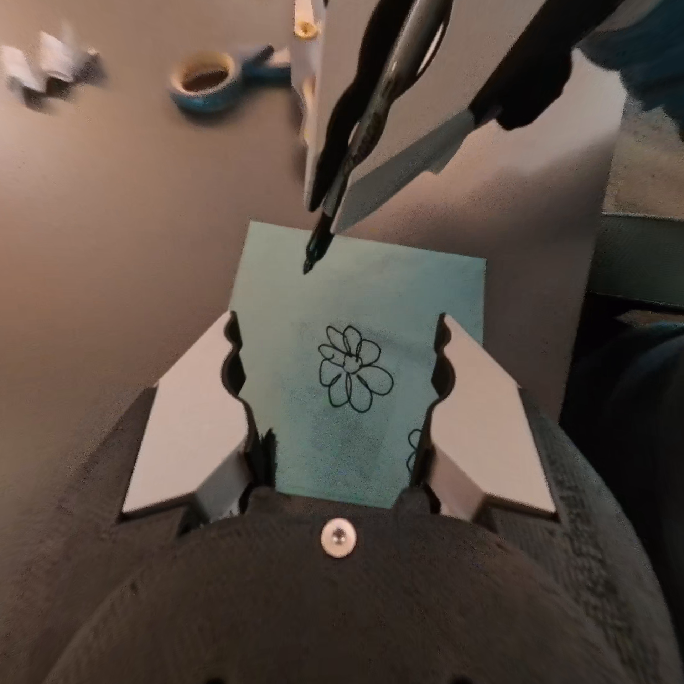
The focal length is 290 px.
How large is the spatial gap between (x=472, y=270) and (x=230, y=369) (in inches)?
6.37

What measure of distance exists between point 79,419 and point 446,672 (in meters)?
0.192

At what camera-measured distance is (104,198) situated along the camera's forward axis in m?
0.185

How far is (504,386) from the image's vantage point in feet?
0.291

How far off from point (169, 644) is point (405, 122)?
0.138 metres

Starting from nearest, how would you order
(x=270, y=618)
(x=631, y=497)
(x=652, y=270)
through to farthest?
(x=270, y=618) → (x=631, y=497) → (x=652, y=270)

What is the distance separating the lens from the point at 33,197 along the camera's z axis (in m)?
0.182

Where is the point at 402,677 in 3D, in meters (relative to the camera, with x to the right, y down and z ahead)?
(0.008, 0.043, 0.037)

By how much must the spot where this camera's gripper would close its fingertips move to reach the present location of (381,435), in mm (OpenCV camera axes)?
(22, 67, 7)

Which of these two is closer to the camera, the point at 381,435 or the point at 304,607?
the point at 304,607

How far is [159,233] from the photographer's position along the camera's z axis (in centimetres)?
18.1

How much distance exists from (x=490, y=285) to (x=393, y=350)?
0.078 m

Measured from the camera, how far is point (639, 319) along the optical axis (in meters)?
0.336

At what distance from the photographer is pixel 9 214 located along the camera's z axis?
0.585 ft

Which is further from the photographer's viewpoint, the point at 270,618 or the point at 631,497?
the point at 631,497

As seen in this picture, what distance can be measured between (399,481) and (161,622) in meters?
0.131

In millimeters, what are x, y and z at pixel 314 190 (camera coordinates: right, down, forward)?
(-12, -66, 125)

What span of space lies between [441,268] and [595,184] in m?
0.137

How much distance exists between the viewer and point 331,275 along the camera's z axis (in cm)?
18.1

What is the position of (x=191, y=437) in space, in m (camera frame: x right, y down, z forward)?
(-0.038, 0.024, 0.072)

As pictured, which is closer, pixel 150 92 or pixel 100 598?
pixel 100 598

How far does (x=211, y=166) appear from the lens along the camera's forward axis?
195mm

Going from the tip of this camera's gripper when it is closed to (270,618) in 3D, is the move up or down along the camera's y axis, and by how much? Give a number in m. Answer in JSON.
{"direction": "down", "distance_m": 0.055}

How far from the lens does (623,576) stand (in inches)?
1.93

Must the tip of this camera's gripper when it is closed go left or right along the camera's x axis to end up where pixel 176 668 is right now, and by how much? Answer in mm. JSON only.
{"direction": "left", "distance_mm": 22}

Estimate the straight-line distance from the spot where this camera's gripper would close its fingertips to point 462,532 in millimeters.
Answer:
114

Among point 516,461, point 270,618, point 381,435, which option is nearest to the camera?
point 270,618
